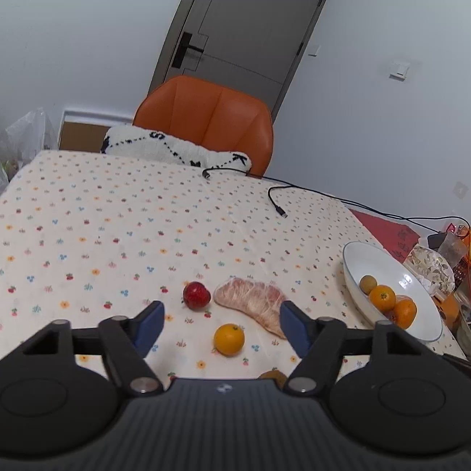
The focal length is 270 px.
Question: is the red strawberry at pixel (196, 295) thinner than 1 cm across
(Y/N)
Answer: N.

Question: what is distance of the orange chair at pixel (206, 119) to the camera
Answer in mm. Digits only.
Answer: 868

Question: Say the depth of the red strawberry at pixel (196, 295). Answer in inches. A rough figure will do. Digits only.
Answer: 9

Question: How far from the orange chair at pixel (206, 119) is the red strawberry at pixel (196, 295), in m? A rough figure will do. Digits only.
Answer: 0.80

